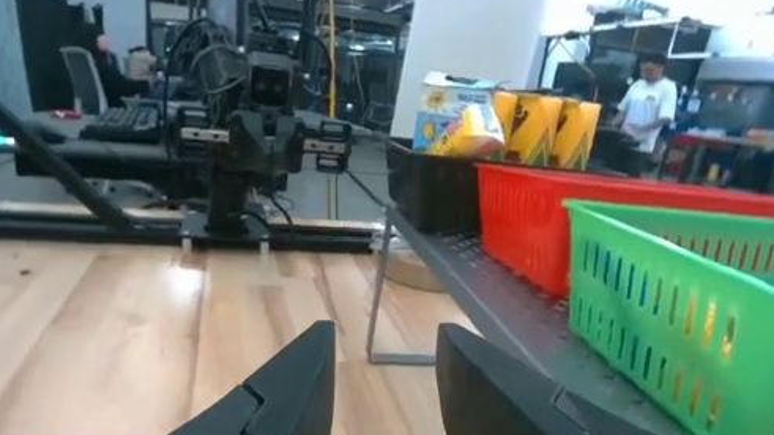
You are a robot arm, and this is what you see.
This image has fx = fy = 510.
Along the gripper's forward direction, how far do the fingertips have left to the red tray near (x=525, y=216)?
6.9 in.
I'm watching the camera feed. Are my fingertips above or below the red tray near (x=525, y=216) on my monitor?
Below.
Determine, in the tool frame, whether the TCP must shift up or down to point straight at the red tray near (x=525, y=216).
Down.
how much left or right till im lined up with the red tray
3.5 in right.
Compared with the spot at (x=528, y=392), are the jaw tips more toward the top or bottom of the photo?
Top.
